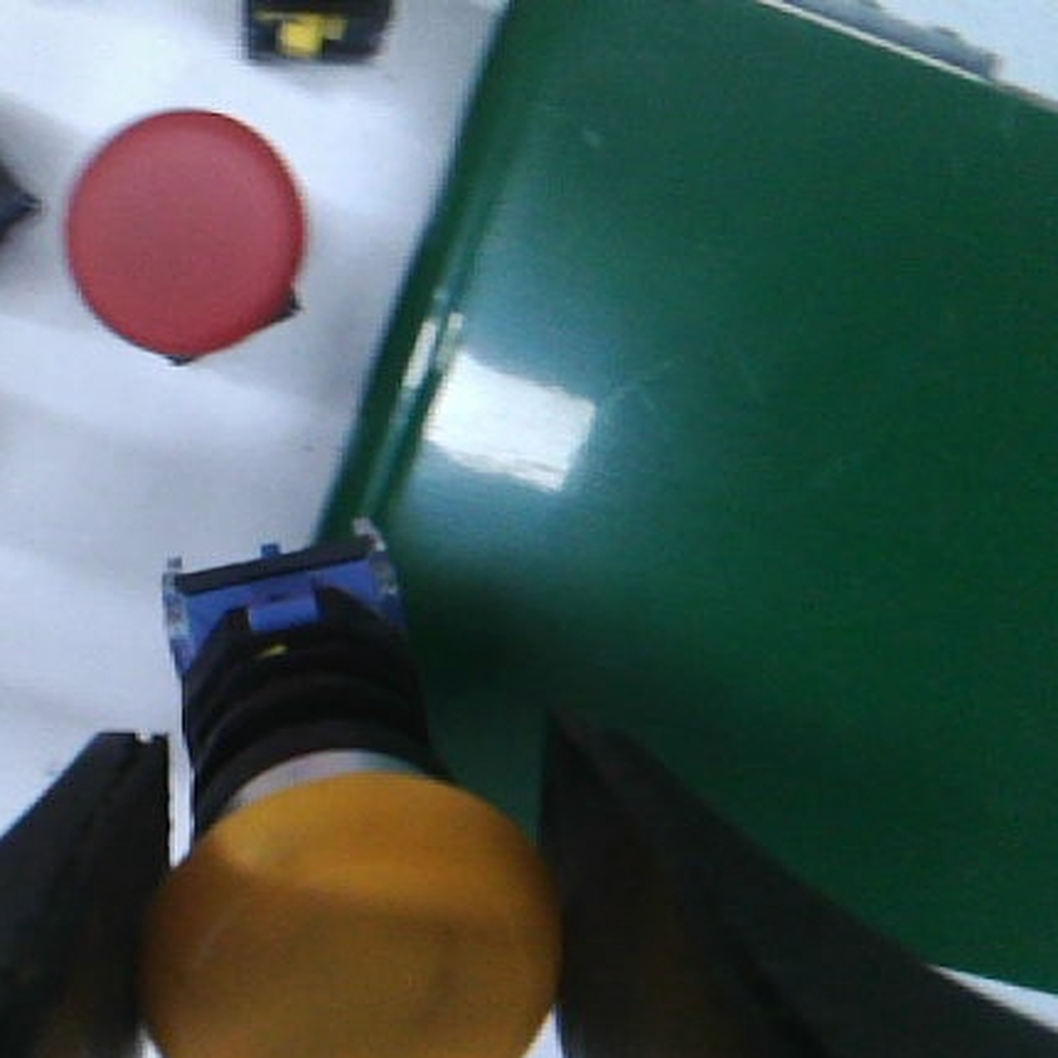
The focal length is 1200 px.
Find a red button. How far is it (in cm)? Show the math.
Pixel: (188, 220)
Edge pixels: (79, 286), (291, 181)
Size in the image = √((291 - 79)² + (286 - 181)²) = 237 px
Actual size ≈ 3.7 cm
Depth = focal length · actual size / size in the image = 1200 · 3.7 / 237 = 18.7 cm
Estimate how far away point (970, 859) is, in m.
0.223
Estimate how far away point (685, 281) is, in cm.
20.1
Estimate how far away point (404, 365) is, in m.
0.204
